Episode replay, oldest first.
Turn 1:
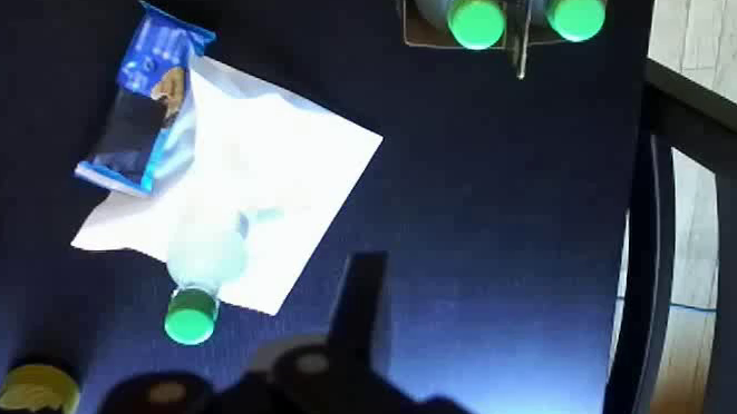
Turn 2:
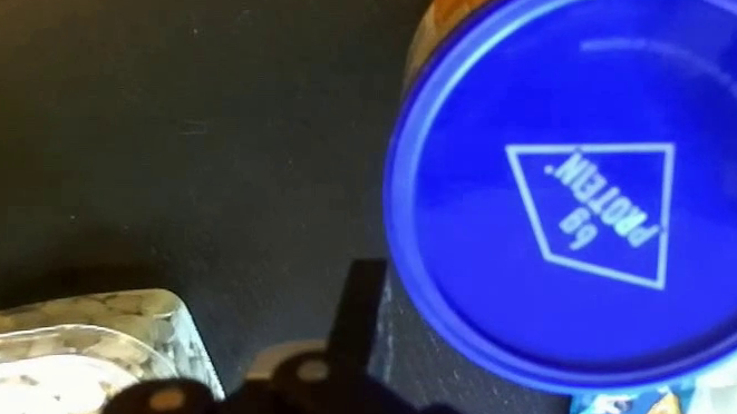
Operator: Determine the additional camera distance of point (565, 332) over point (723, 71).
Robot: About 2.5 cm
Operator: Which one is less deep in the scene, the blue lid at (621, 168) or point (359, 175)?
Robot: The blue lid at (621, 168)
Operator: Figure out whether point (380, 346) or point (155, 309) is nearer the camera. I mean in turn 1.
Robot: Point (380, 346)
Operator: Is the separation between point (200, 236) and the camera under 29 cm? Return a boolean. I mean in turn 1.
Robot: False
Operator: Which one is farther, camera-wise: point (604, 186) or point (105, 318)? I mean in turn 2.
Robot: Point (105, 318)
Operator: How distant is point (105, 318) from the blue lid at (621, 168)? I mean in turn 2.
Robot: About 20.3 cm
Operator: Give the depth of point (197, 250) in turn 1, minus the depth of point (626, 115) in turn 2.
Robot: 47.2 cm
